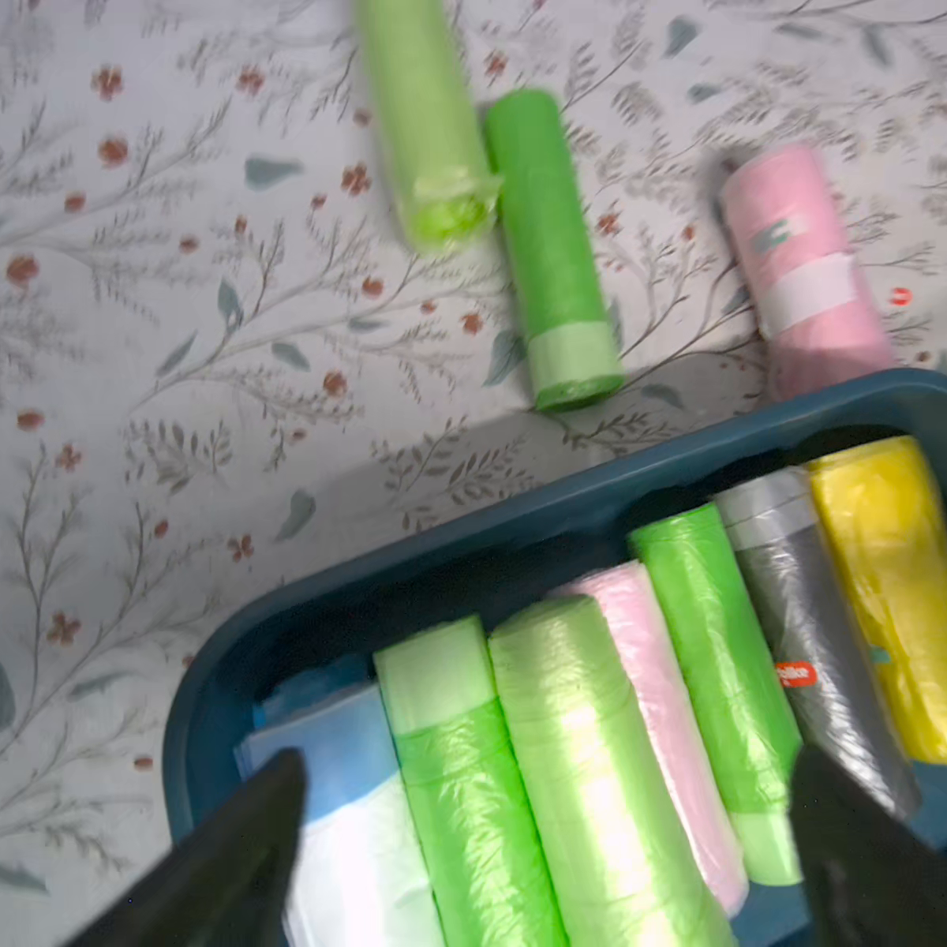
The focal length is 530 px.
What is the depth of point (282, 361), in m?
0.27
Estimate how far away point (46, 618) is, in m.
0.24
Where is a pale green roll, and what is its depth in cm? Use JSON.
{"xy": [630, 889], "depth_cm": 16.6}
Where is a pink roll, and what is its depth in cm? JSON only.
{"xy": [820, 320], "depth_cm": 26.0}
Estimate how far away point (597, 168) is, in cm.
31.0
